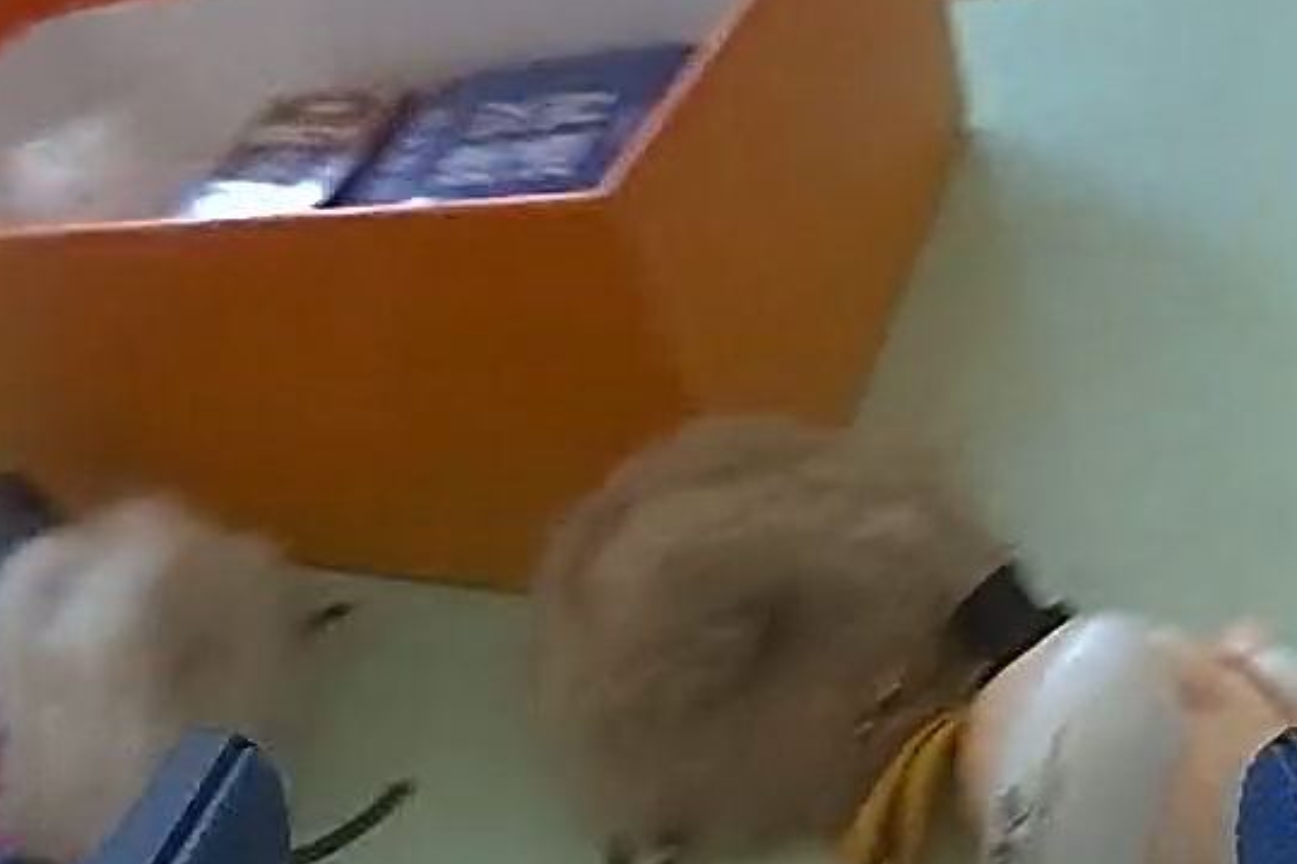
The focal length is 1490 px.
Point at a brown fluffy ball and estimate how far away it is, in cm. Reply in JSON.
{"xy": [737, 624], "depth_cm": 15.3}
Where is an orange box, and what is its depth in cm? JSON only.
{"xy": [403, 383], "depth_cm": 18.9}
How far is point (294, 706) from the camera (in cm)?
20.5
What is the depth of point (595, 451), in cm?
18.5
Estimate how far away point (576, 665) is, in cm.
15.9
